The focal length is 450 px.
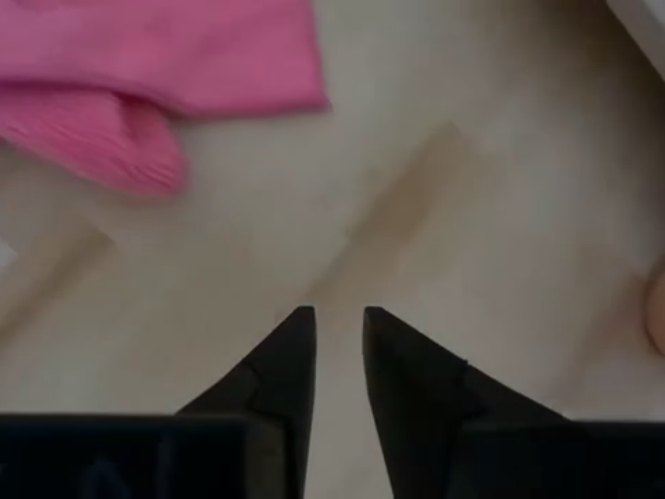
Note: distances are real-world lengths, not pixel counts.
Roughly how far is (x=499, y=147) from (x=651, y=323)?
4.81 inches

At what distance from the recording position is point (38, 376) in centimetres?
15.7

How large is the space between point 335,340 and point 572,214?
0.439 ft

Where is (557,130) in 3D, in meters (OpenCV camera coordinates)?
(0.108, -0.057, 0.225)

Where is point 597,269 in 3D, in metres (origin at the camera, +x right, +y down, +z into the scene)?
(0.132, 0.010, 0.233)

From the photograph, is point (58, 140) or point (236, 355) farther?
point (236, 355)

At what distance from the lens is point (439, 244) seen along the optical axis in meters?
0.206

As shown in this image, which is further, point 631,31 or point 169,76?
point 631,31

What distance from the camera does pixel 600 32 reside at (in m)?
0.231

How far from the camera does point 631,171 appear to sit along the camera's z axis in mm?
238

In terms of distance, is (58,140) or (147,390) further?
(147,390)

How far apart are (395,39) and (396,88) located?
21 millimetres

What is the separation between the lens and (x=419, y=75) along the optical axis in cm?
20.2

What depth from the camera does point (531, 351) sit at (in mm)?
222

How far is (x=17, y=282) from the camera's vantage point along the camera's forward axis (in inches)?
6.12

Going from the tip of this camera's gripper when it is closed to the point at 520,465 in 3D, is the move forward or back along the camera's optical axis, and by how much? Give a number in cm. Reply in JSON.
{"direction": "back", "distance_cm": 6.5}

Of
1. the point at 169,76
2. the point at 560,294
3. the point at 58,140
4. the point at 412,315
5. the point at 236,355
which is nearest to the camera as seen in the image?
the point at 58,140

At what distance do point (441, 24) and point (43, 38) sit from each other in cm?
16.0

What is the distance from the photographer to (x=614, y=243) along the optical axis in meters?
0.236

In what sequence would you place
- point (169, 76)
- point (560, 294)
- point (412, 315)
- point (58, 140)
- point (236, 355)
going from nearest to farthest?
point (58, 140) < point (169, 76) < point (236, 355) < point (412, 315) < point (560, 294)

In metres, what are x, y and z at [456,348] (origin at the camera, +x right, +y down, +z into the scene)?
(0.056, 0.046, 0.210)

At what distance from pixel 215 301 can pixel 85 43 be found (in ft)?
0.329

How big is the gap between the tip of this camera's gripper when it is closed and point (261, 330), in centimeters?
8.0

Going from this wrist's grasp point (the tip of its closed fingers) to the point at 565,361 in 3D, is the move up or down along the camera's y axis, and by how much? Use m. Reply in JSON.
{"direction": "down", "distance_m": 0.035}

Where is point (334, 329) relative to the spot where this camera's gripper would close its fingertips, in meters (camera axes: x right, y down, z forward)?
(-0.001, 0.014, 0.082)

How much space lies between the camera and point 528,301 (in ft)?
0.725

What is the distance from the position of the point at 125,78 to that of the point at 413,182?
0.122m
